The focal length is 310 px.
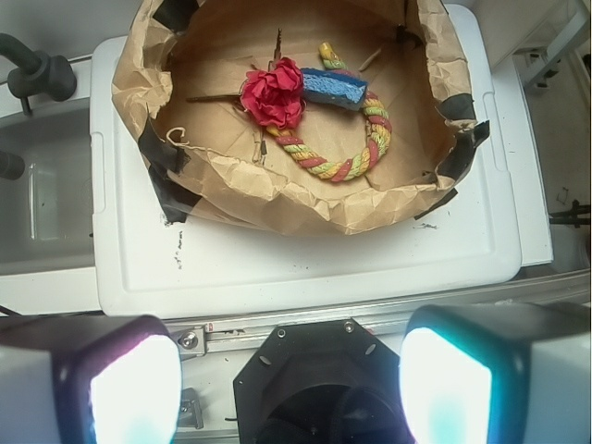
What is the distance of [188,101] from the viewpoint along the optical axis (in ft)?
0.977
